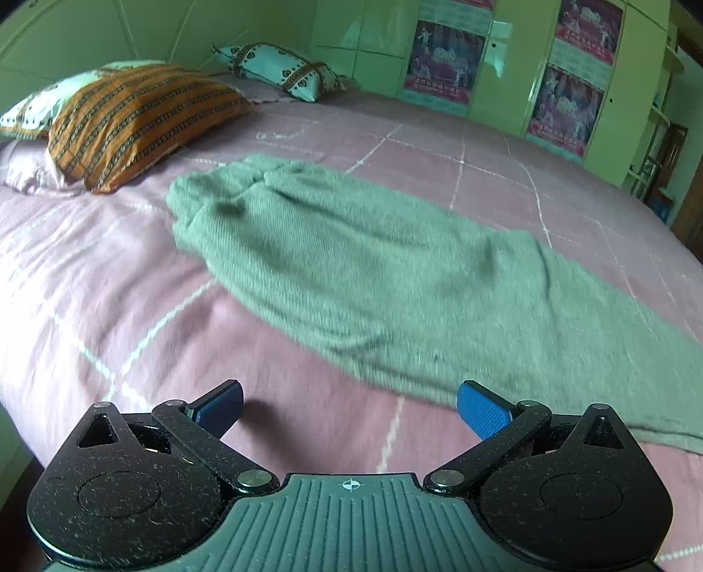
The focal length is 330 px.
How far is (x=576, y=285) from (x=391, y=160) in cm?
33.8

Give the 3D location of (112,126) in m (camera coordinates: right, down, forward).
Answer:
(-0.324, -0.243, 0.308)

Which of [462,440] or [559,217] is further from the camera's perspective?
[559,217]

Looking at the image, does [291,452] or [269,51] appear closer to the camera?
[291,452]

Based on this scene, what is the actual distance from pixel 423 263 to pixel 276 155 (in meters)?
0.315

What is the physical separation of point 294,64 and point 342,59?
3.594 feet

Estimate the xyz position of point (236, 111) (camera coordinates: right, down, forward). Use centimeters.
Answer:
(-22.6, -38.3, 53.8)

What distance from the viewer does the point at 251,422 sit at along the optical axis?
147 mm

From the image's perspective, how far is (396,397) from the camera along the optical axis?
0.173m

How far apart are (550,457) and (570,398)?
158 millimetres

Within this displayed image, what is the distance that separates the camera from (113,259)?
21.4 cm

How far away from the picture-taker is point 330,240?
10.02 inches

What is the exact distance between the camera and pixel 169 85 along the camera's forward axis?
380 mm

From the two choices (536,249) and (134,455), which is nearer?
(134,455)

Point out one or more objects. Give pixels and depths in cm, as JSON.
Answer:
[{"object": "grey-green knitted pants", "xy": [374, 273], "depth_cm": 24.2}, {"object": "pink quilted bedspread", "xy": [110, 282], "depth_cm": 19.4}, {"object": "orange striped pillow", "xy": [132, 119], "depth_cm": 32.2}]

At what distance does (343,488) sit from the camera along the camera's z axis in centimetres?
6.1

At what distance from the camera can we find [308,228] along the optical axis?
0.249 meters

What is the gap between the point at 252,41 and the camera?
0.997 m
